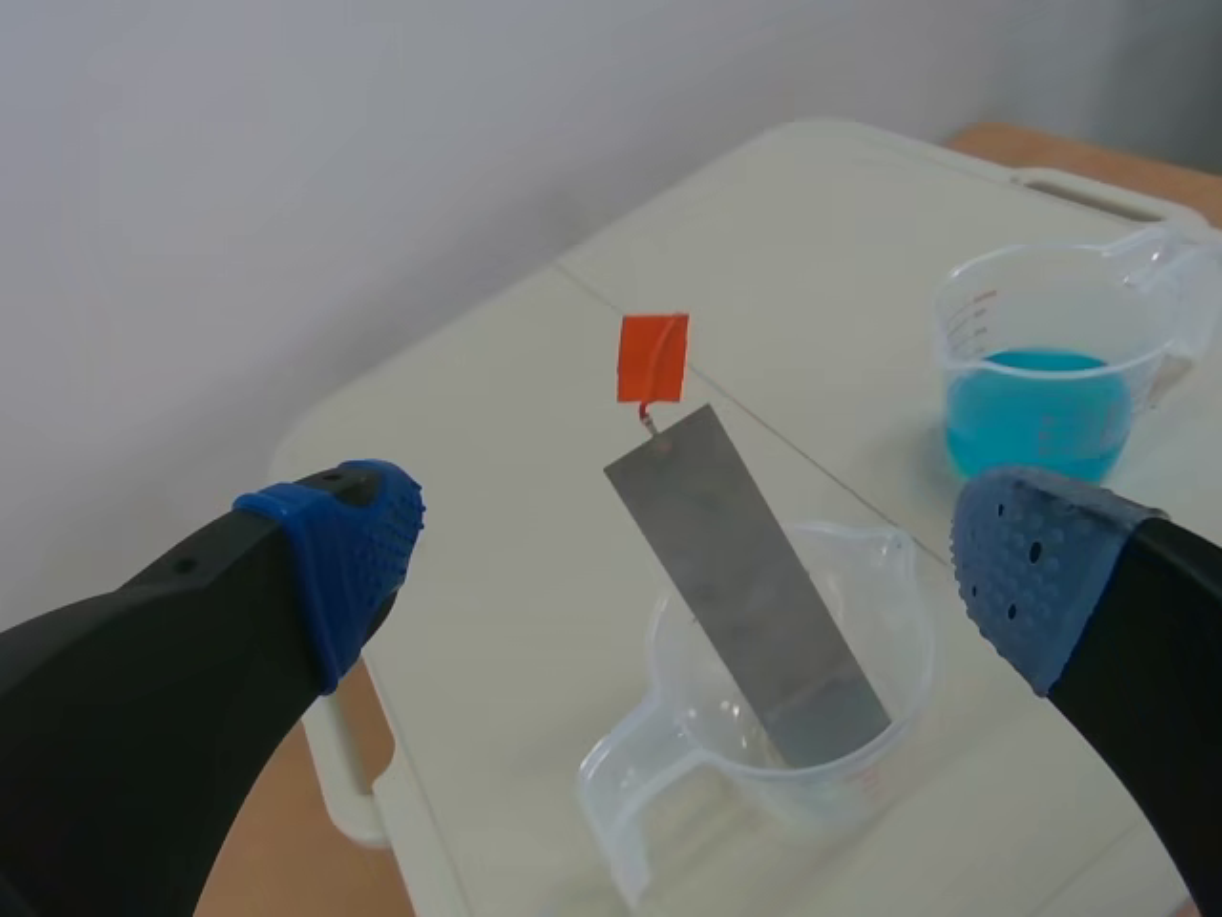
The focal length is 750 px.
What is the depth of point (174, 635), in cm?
7.2
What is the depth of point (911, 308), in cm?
45.1
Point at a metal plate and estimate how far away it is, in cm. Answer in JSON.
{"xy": [684, 486], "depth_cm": 26.6}
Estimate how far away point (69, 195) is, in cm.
53.5
